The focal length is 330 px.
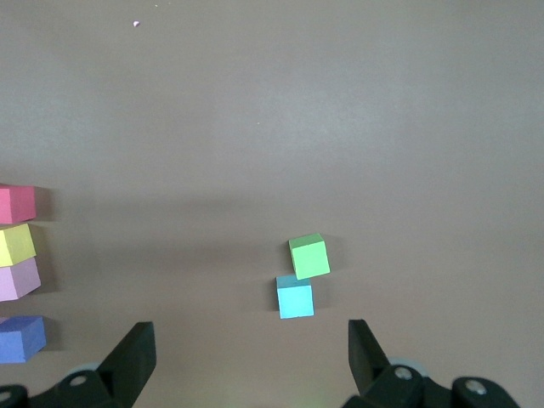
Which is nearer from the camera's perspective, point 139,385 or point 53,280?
point 139,385

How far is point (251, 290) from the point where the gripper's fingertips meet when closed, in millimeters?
491

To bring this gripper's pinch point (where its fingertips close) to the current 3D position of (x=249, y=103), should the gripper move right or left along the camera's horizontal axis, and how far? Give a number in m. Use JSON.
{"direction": "left", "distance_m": 0.033}

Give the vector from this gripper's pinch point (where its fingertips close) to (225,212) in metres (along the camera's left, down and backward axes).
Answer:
(0.080, -0.047, -0.452)

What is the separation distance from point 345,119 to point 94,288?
57.4 cm

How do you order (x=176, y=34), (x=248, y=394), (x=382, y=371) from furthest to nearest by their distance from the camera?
(x=248, y=394)
(x=176, y=34)
(x=382, y=371)

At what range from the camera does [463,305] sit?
659 mm

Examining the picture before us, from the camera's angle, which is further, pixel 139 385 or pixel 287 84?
pixel 287 84

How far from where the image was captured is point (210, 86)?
0.579m

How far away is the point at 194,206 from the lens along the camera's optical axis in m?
0.613

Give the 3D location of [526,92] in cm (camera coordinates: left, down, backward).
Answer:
(-45.9, -20.6, -59.2)

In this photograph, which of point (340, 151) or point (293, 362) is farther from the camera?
point (293, 362)

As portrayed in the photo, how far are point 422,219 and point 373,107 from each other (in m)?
0.232

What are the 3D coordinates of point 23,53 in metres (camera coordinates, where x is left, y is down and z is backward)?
(0.432, -0.261, -0.563)

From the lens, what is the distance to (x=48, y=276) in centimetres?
62.7

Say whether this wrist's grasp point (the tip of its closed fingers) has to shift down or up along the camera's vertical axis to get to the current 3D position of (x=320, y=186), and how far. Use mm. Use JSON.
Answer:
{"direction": "up", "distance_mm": 95}

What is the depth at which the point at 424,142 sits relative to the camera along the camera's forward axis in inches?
23.75

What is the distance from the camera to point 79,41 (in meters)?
0.561

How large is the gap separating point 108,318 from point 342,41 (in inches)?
26.81

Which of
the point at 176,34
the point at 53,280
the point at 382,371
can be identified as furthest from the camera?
the point at 53,280

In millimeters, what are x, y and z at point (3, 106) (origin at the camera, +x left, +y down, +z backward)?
(477, -174, -575)

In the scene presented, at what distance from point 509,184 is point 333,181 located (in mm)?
338

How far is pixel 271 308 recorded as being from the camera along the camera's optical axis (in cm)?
64.9

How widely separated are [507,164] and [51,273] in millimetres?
893

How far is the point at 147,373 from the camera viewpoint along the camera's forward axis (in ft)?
0.457

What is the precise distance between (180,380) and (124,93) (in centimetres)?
57.0

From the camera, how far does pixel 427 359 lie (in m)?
0.677
